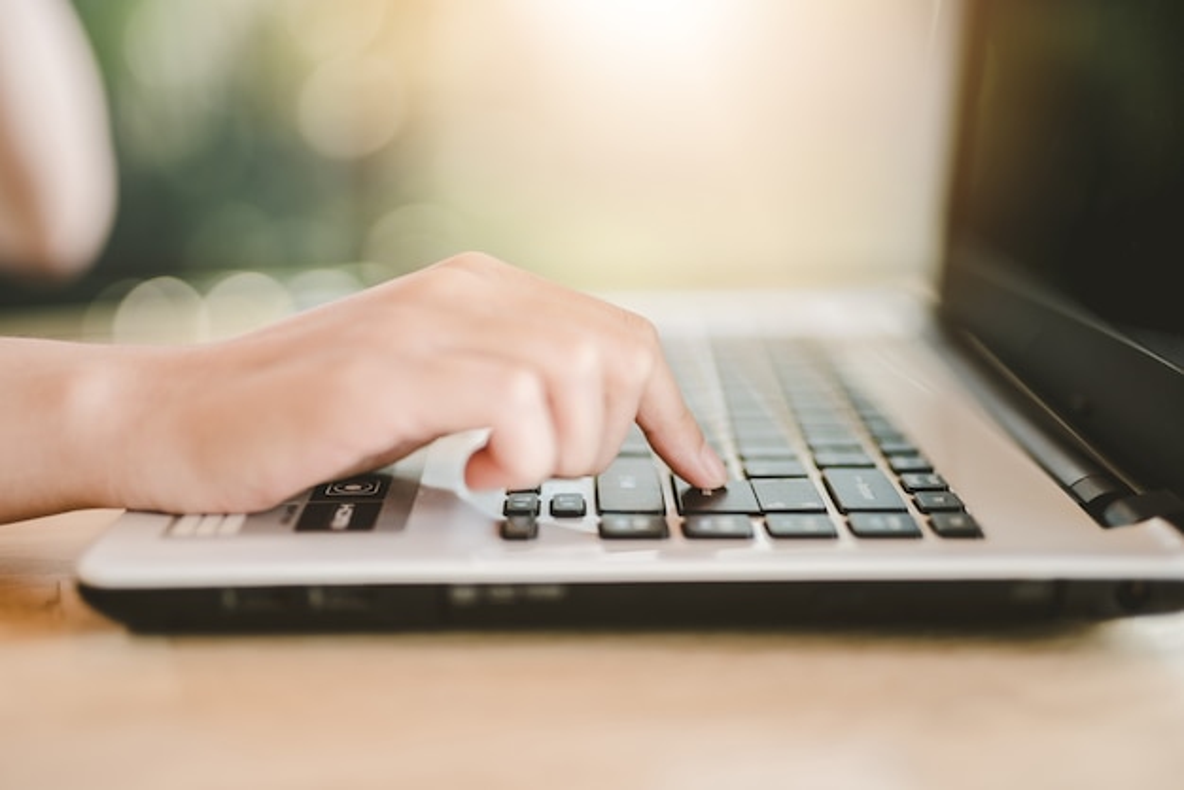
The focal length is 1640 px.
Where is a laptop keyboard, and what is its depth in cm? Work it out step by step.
Location: (770, 460)
Edges: (505, 498), (922, 456)
Size in pixels = √((922 − 505)² + (498 − 456)²) = 419 px
True size ≈ 10.5 cm
Depth = focal length × true size / size in pixels = 1640 × 10.5 / 419 = 41.1 cm
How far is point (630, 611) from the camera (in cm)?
35.3
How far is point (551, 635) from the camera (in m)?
0.361
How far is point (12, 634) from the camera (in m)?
0.364
